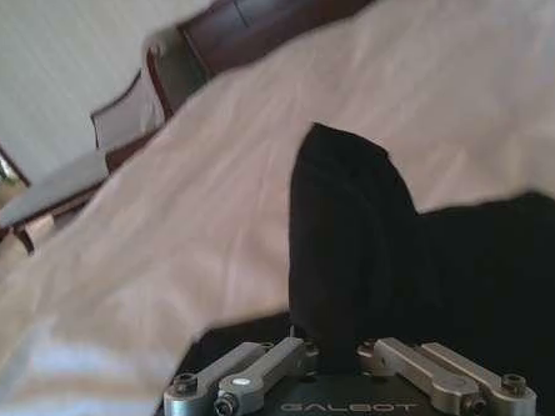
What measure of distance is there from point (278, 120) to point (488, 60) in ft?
1.132

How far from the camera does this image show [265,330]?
313 mm

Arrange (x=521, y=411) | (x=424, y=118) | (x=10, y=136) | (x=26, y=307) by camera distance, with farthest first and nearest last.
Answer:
1. (x=10, y=136)
2. (x=26, y=307)
3. (x=424, y=118)
4. (x=521, y=411)

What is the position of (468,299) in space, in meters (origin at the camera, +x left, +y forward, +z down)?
(-0.108, 0.270, 0.052)

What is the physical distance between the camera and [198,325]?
15.70 inches

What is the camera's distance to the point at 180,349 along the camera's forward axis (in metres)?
0.387

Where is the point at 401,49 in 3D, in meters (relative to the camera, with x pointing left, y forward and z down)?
(-0.211, 0.820, -0.268)

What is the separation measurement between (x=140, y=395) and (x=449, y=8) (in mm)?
867

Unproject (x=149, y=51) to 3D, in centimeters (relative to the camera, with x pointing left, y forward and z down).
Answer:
(74.6, 294.0, -91.6)

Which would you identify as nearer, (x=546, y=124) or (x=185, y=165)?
(x=546, y=124)

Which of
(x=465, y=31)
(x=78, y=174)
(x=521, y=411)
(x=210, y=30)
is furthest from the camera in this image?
(x=78, y=174)

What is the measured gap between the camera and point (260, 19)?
3.007 meters

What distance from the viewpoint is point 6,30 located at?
378.7 cm

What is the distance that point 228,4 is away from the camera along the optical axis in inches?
117.97

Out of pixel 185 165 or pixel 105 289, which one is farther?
pixel 185 165

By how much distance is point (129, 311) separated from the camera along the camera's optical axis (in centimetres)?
47.6

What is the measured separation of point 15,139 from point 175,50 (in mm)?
1973

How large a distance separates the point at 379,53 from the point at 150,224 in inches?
20.06

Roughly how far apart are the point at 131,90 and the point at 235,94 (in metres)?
2.654

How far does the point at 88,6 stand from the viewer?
361.0 centimetres

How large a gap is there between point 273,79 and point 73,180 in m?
2.713

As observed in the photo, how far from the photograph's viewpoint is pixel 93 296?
0.558 m
